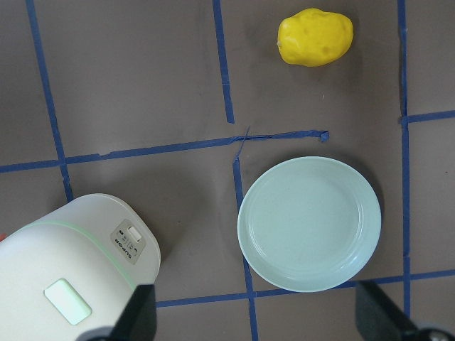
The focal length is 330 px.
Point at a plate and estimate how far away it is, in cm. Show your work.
Position in the image: (308, 224)
Edge pixels: (237, 224), (380, 224)
Apparent size = 380 − 237 = 143 px
Actual size ≈ 19.6 cm
Distance from the camera = focal length × actual size / apparent size = 330 × 19.6 / 143 = 45.2 cm
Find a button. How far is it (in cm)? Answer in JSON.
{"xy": [131, 229], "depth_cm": 40.5}
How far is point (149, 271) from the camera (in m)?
0.40
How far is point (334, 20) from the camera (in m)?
0.37
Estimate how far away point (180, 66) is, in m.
0.43
